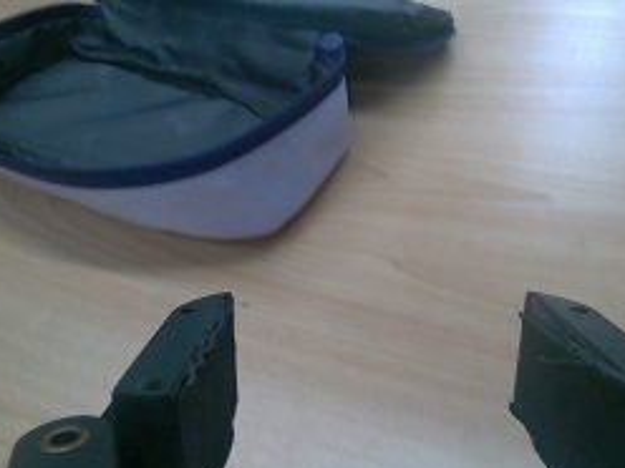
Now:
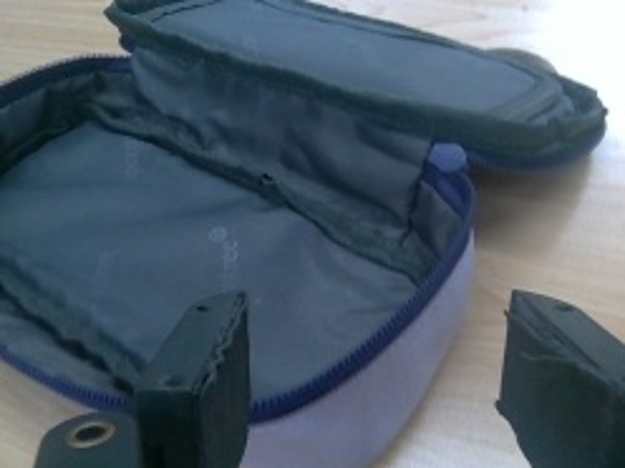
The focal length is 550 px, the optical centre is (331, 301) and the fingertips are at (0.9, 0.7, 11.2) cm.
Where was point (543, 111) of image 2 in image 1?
[395, 6]
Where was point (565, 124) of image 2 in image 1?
[412, 15]
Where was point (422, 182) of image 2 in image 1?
[315, 63]
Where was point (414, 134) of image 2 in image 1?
[307, 28]
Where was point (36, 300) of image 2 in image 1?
[38, 161]
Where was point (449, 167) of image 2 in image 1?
[332, 47]
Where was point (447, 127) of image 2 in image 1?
[328, 18]
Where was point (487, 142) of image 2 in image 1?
[356, 26]
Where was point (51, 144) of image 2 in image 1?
[38, 73]
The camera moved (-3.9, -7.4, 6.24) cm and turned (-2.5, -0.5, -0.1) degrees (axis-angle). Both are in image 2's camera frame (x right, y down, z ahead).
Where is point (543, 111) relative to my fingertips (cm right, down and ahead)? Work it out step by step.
Match in image 1: (395, 6)
Lens distortion: small
With the camera's turn undone = (395, 6) rotated by (2.5, 0.5, 0.1) degrees = (402, -26)
Shift in x = 402 - 543 = -141 px
Pixels from centre = 402 - 331 = 71 px
Depth = (focal length × move right - pixels from centre × move ahead) / shift = (550 × (-3.9) - 71 × 6.24) / (-141) = (-2145 - 443.04) / (-141) = -2588.04 / (-141) = 18.4 cm
Right of the camera = (x - centre x) × depth / focal length = (543 - 331) × 18.4 / 550 = 7.1 cm
Down from the camera = (y - centre y) × depth / focal length = (111 - 301) × 18.4 / 550 = -6.4 cm
Offset = (right, down, depth) - fingertips = (7.1, -6.4, 18.4) - (0.9, 0.7, 11.2) = (6.2, -7.1, 7.2) cm
If I closed now, would that point be between the fingertips? no
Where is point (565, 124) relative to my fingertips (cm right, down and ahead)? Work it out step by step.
Match in image 1: (412, 15)
Lens distortion: small
With the camera's turn undone = (412, 15) rotated by (2.5, 0.5, 0.1) degrees = (419, -16)
Shift in x = 419 - 565 = -146 px
Pixels from centre = 419 - 331 = 88 px
Depth = (focal length × move right - pixels from centre × move ahead) / shift = (550 × (-3.9) - 88 × 6.24) / (-146) = (-2145 - 549.12) / (-146) = -2694.12 / (-146) = 18.5 cm
Right of the camera = (x - centre x) × depth / focal length = (565 - 331) × 18.5 / 550 = 7.9 cm
Down from the camera = (y - centre y) × depth / focal length = (124 - 301) × 18.5 / 550 = -6.0 cm
Offset = (right, down, depth) - fingertips = (7.9, -6.0, 18.5) - (0.9, 0.7, 11.2) = (7.0, -6.7, 7.3) cm
If I closed now, would that point be between the fingertips? no
